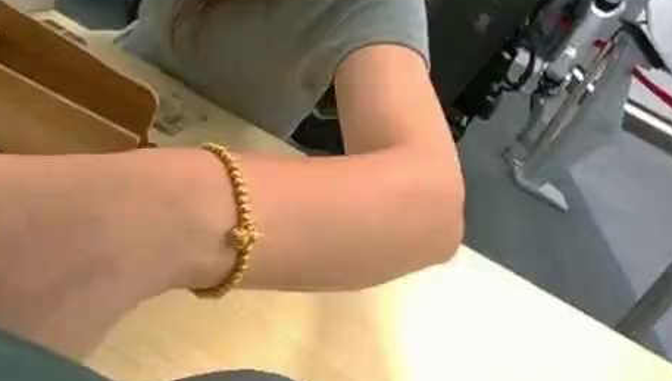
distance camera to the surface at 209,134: 60.5 centimeters
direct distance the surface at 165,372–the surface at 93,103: 15.1 centimeters
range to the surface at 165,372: 34.6 centimeters
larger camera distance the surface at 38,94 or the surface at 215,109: the surface at 215,109
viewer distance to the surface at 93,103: 29.6 centimeters
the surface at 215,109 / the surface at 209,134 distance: 6.4 centimeters
